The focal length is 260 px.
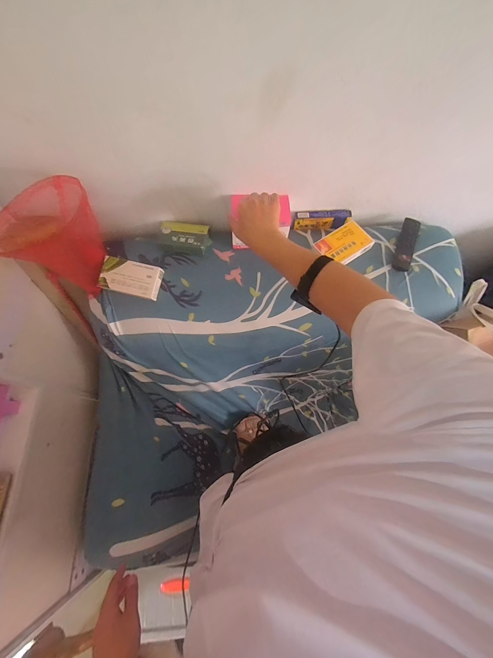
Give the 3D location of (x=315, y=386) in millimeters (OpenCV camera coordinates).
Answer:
(234, 194, 880)

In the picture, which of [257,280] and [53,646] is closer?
[257,280]

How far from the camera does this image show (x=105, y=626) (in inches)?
15.99

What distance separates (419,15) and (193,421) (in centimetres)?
105.6

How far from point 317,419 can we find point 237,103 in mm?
931

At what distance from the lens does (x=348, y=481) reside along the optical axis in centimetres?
25.4

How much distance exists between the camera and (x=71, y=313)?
0.775 metres

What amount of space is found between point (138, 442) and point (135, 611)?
459 millimetres

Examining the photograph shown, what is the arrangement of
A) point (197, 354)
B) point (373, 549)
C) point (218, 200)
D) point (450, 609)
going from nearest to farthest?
point (450, 609), point (373, 549), point (218, 200), point (197, 354)

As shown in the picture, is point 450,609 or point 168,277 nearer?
point 450,609

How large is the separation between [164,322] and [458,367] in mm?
573

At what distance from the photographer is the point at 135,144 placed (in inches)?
22.17

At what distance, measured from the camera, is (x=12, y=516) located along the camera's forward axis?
1.930ft

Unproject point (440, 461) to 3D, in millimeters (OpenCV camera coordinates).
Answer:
(152, 104, 203)

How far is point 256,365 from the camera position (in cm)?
80.4

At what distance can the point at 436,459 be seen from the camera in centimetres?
20.6

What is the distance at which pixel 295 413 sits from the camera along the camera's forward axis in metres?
0.925

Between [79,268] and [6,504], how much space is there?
55.4 cm

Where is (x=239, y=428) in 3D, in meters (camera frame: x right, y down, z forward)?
(-0.023, 0.337, 0.880)

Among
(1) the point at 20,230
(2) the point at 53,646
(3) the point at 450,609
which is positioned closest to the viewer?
(3) the point at 450,609

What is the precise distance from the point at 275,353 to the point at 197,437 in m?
0.401

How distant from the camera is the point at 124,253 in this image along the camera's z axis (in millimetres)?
668

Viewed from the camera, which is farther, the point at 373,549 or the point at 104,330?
the point at 104,330
